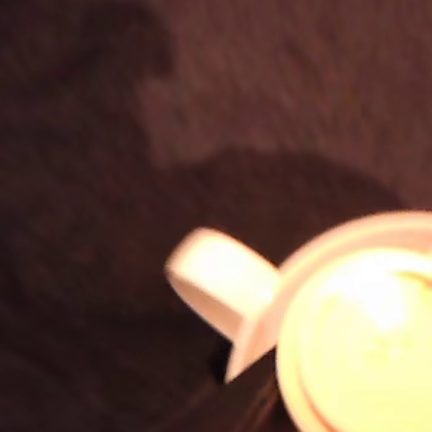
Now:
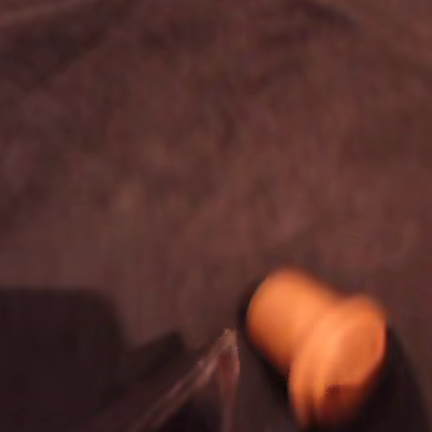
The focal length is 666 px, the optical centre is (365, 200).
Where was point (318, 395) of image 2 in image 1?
out of view
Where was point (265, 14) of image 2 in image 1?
out of view
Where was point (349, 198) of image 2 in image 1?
out of view
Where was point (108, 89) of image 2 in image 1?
out of view
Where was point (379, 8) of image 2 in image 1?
out of view
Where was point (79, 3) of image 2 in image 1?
out of view
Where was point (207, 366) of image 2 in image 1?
on the gripper
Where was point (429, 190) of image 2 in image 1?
out of view
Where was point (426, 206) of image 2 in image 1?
out of view
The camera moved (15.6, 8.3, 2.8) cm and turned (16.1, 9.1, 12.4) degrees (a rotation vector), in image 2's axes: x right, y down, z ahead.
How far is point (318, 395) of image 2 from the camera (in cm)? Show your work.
Same point in image 1: out of view, so can't triangulate
Depth by eye ≈ 16.1 cm
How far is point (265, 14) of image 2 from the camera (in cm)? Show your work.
Same point in image 1: out of view, so can't triangulate
Depth by eye ≈ 27.2 cm
